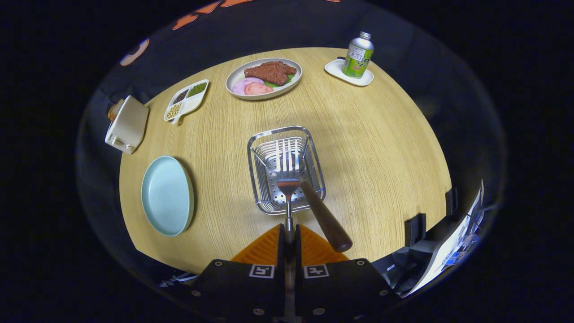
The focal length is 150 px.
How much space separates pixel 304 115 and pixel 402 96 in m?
0.344

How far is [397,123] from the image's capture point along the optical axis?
0.910ft

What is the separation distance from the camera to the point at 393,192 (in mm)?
242

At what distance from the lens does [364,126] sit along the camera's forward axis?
0.913 feet

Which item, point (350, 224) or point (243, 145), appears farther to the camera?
point (243, 145)

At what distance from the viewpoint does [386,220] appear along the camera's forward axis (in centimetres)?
23.1

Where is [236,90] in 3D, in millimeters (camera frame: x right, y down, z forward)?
(-135, -219, 302)

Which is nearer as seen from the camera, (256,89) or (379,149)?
(379,149)

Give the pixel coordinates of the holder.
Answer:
(314, 154)

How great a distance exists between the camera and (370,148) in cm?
26.6

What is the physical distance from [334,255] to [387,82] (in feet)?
1.765

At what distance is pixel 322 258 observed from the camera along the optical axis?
0.079m

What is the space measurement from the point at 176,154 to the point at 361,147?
433 millimetres

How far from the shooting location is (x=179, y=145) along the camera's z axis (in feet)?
0.969

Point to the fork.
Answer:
(287, 172)

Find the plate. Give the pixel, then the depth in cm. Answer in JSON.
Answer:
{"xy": [167, 195], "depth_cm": 25.3}

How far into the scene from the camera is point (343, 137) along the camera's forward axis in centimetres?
27.5

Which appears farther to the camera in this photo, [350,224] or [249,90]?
[249,90]

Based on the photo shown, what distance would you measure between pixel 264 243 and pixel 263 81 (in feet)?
1.258

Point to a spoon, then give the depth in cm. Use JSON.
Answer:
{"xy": [320, 211], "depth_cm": 10.7}

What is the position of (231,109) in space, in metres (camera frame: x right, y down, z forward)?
(-0.142, -0.160, 0.307)
